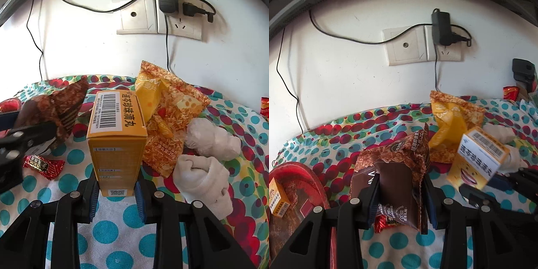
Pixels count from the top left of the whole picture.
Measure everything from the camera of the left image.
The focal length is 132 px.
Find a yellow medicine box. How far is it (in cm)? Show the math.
Pixel: (116, 138)
Opposite edges: (86, 137), (143, 149)
Size in the image = sqrt((143 - 86)**2 + (149 - 137)**2) = 58 px
Physical size ~ 2.9 cm
Distance = focal length * physical size / size in the image = 132 * 2.9 / 58 = 6.6 cm
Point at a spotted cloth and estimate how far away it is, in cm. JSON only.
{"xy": [106, 228], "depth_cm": 10.3}
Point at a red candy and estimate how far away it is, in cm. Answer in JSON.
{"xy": [43, 165], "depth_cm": 14.0}
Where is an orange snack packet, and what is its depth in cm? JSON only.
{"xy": [167, 119], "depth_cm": 15.2}
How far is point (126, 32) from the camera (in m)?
0.201
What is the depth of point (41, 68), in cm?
35.2
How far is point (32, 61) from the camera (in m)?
0.343
